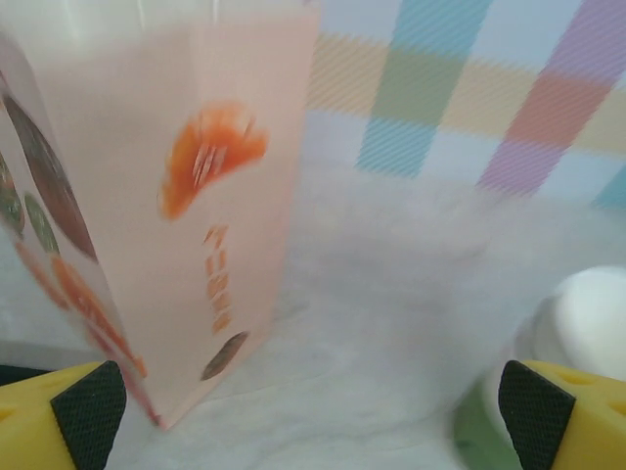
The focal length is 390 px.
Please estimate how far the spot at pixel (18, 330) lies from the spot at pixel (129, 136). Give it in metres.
0.29 metres.
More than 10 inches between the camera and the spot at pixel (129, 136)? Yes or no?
No.
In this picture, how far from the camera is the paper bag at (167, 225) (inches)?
6 inches.
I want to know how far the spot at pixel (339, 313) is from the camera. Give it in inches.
15 inches.
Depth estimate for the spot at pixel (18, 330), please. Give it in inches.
13 inches.
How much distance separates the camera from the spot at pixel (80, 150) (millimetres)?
112 millimetres.
